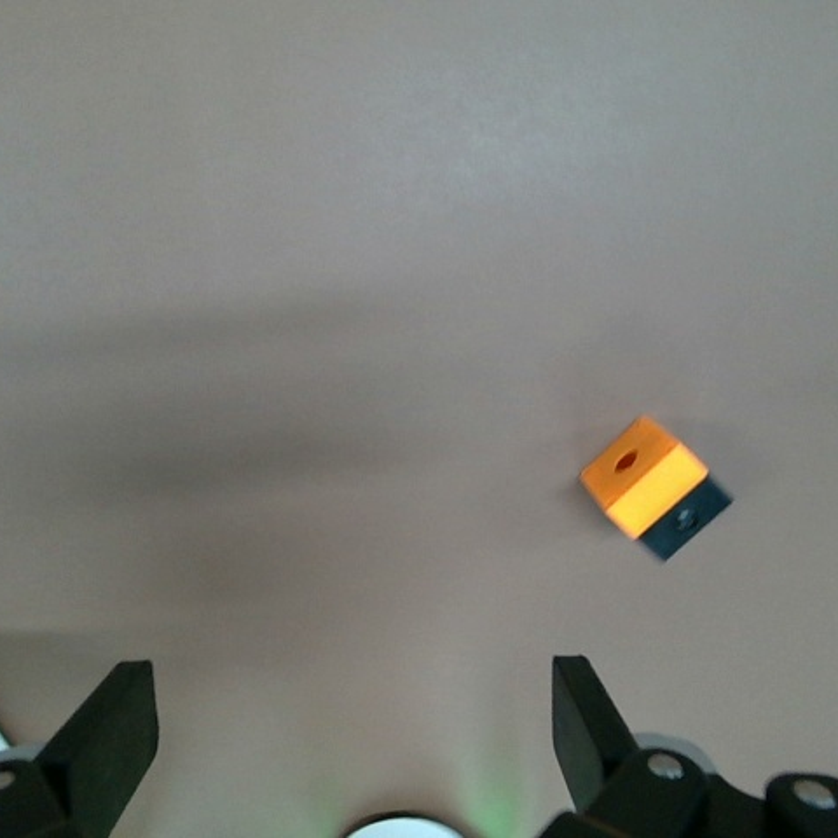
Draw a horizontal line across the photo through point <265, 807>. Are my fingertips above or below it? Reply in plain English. The fingertips appear above point <265, 807> in the photo.
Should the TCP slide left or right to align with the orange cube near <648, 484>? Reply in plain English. Measured against the claw, the orange cube near <648, 484> lies right.
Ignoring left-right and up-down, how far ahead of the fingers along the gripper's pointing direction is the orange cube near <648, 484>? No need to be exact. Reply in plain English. Looking down the gripper's axis, the fingertips are behind the orange cube near <648, 484> by 0.32 meters.
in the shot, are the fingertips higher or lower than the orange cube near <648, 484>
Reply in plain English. The fingertips are lower in the shot.
